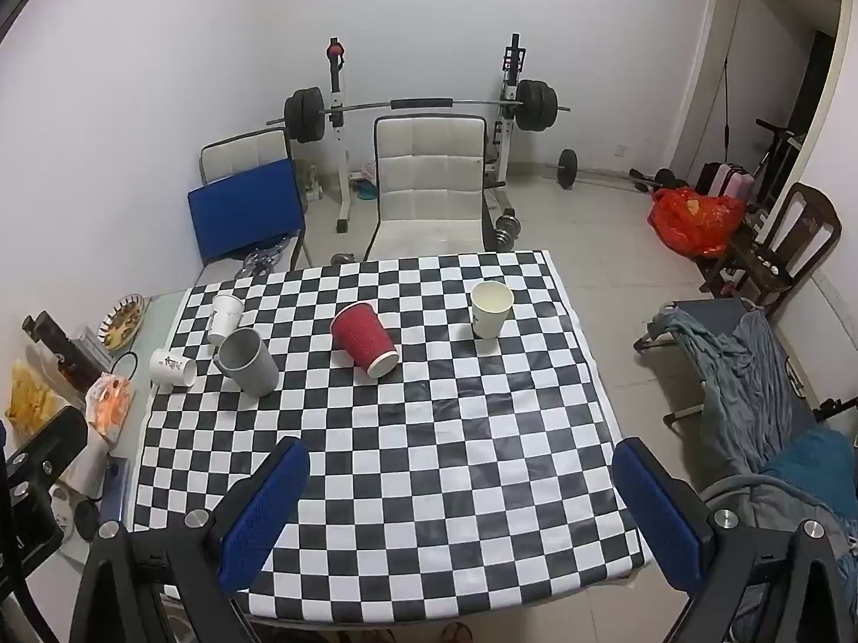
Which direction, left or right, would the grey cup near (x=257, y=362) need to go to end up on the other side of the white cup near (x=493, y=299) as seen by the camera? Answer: right
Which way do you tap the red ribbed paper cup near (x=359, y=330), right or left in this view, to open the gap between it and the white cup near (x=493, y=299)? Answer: left
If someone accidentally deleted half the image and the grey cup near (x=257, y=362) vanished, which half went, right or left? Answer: left
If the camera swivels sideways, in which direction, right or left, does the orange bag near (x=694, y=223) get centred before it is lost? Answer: right
